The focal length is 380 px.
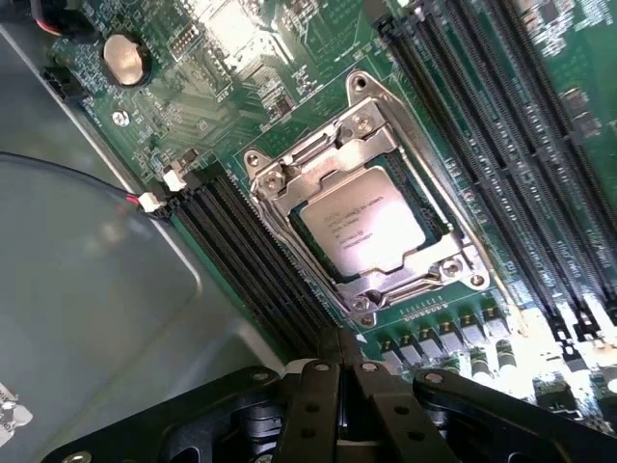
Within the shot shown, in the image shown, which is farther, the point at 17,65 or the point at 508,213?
the point at 17,65

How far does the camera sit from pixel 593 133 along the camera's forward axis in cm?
12.7

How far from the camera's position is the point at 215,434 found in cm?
9.1

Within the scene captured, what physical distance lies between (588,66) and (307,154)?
0.098m

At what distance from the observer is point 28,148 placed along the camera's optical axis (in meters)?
0.160

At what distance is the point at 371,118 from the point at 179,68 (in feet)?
0.283

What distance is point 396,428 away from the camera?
7.7cm

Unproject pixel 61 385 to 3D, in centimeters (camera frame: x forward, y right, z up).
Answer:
(13.3, -8.7, -5.3)

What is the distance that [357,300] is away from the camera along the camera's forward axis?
0.582 ft

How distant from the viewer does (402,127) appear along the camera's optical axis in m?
0.142

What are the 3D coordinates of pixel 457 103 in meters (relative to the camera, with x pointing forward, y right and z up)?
(0.132, 0.052, 0.046)

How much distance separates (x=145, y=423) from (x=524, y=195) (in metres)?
0.141

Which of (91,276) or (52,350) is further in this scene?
(91,276)

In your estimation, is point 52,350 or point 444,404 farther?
point 52,350

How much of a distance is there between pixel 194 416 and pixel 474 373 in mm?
139

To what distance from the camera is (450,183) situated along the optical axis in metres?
0.146

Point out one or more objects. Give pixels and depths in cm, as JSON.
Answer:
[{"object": "motherboard socket", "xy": [360, 197], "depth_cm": 15.4}, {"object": "cpu", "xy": [363, 218], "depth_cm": 15.8}]

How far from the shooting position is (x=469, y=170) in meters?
0.141
